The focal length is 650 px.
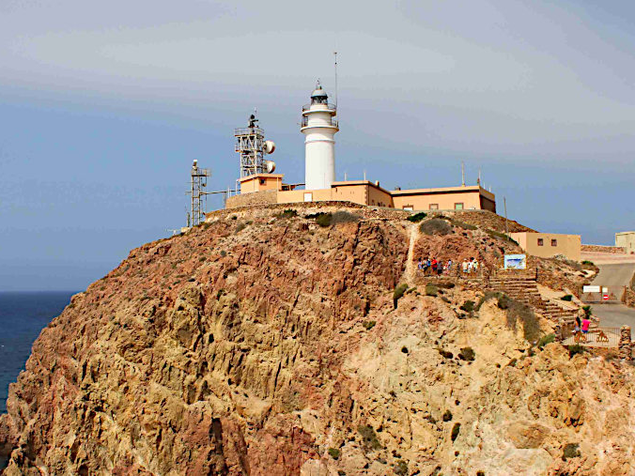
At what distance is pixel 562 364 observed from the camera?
89.6 feet

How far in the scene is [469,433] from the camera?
95.7ft

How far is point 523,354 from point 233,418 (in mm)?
14515

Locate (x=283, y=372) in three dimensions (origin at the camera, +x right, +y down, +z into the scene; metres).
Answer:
(-1.82, 7.08, 33.94)

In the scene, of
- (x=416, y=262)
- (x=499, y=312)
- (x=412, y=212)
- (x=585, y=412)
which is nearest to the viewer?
(x=585, y=412)

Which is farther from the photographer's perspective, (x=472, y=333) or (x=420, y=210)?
(x=420, y=210)

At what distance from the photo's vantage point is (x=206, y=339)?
34889 mm

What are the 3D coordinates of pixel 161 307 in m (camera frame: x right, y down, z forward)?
(-8.78, 3.91, 35.63)

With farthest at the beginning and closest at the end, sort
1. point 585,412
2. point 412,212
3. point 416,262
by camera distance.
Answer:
point 412,212 > point 416,262 > point 585,412

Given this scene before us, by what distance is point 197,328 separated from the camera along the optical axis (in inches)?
1376

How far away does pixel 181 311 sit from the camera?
115 feet

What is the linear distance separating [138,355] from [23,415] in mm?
15683

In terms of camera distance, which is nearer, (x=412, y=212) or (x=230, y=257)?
(x=230, y=257)

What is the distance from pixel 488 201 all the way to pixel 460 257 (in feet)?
42.3

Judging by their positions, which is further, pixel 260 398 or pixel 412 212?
pixel 412 212

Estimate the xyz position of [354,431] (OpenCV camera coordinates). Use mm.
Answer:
(1790, 9494, 31907)

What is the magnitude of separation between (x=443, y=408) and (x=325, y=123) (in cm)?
2342

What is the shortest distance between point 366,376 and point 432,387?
350 centimetres

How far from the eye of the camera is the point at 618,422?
2489 centimetres

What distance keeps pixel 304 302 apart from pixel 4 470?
2183 centimetres

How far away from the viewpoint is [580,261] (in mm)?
44541

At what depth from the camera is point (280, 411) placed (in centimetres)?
3330

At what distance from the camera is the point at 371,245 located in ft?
121
